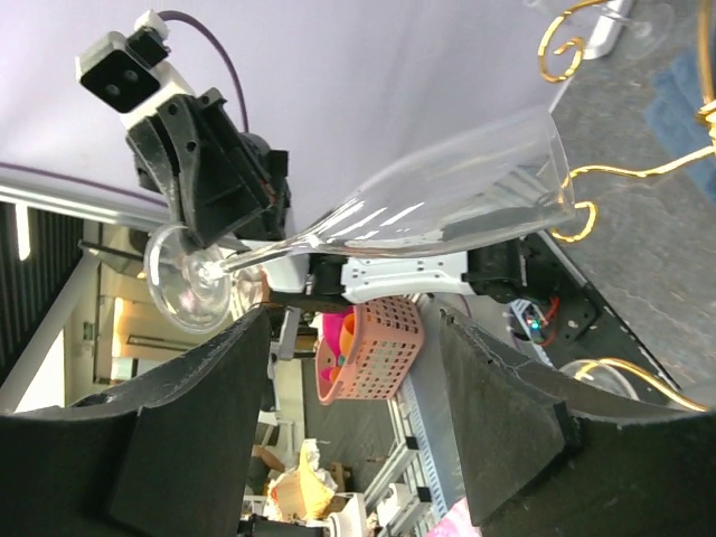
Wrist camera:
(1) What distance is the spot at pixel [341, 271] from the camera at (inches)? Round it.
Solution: Estimated at 26 in.
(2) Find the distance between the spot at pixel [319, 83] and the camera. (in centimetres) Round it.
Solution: I'd estimate 72 cm.
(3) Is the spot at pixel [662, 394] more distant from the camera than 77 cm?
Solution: no
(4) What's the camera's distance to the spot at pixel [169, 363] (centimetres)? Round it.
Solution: It's 9 cm away.
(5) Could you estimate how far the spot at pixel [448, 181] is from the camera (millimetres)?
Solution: It's roughly 181 mm from the lens.
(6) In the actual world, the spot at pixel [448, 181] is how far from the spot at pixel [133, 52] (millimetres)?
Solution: I'd say 252 mm.
